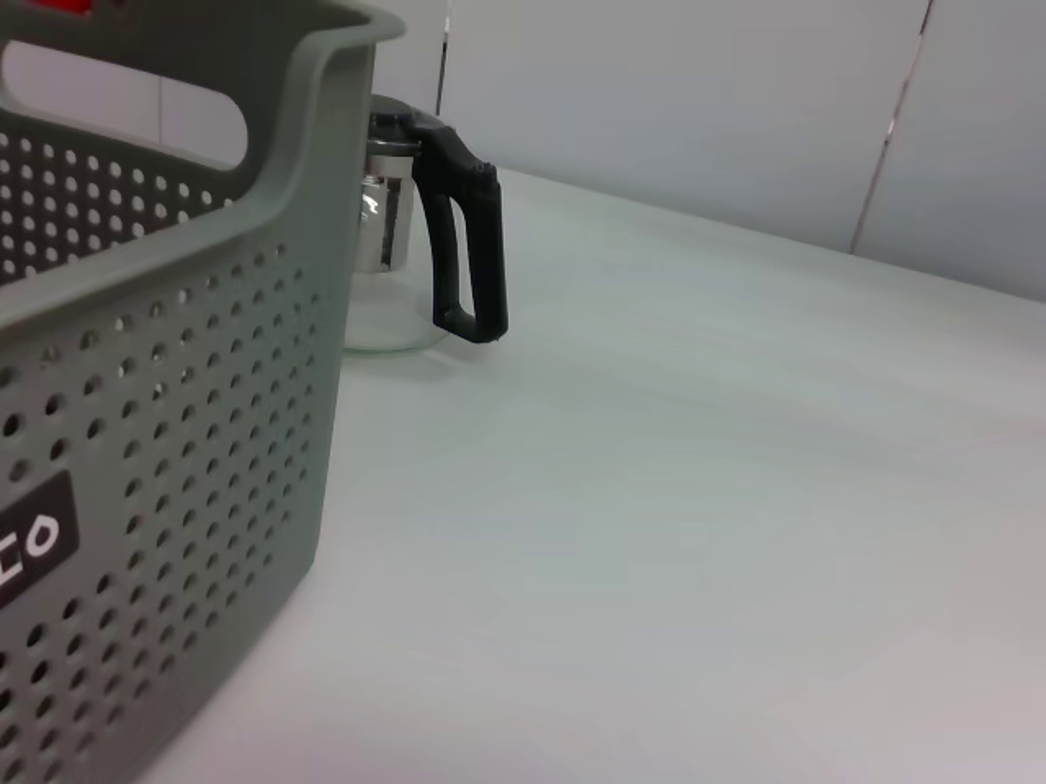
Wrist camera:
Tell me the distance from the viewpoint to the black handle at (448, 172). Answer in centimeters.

48.1

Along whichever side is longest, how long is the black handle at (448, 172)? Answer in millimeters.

109

